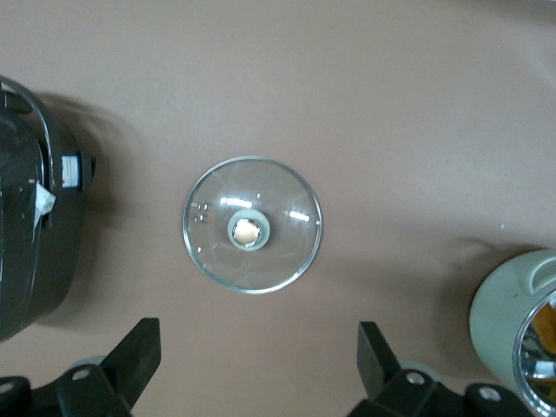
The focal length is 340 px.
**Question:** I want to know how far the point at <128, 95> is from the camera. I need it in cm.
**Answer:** 56.9 cm.

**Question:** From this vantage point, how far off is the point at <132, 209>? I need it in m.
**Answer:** 0.595 m.

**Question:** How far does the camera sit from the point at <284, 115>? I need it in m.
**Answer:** 0.568 m.

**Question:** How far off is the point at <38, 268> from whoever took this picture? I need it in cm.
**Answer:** 45.8 cm.

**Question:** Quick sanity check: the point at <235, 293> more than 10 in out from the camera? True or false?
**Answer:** True.

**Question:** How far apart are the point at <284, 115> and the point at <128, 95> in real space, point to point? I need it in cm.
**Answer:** 26.8 cm.

